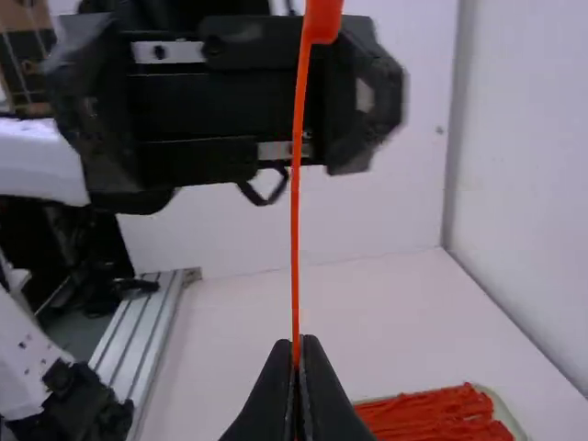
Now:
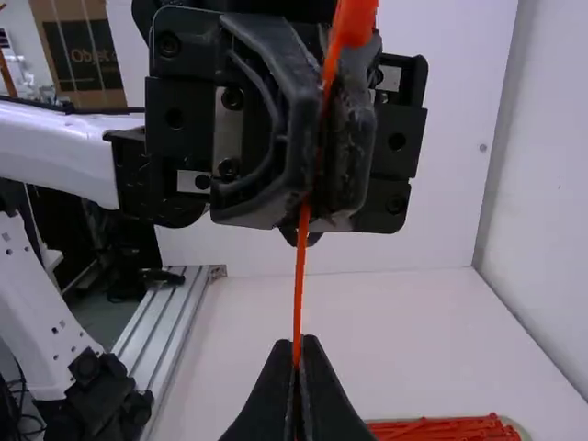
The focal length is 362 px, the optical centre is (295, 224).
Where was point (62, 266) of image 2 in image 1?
[30, 286]
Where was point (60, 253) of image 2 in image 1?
[27, 271]
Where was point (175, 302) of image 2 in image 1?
[151, 309]
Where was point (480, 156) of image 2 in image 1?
[438, 138]
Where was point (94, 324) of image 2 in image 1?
[73, 343]
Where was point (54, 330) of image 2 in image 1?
[21, 345]
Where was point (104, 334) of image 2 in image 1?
[82, 351]
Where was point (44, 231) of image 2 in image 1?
[8, 250]
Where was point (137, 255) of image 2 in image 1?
[112, 269]
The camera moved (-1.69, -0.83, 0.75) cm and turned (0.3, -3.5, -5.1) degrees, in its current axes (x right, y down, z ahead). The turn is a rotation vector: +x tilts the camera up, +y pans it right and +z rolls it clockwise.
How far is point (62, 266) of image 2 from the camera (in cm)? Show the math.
Same point in image 1: (30, 286)
Lens distortion: small
Without the rotation = (30, 286) rotated by (-0.3, 3.5, 5.1) degrees = (58, 263)
Disparity in x = 58 − 62 = -4 px, too small to triangulate
Depth by eye ≈ 194.9 cm
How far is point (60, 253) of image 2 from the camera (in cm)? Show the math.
Same point in image 1: (27, 271)
Lens distortion: small
Without the rotation = (27, 271) rotated by (-0.3, 3.5, 5.1) degrees = (57, 249)
Disparity in y = 249 − 253 = -4 px, too small to triangulate
Depth by eye ≈ 98.4 cm
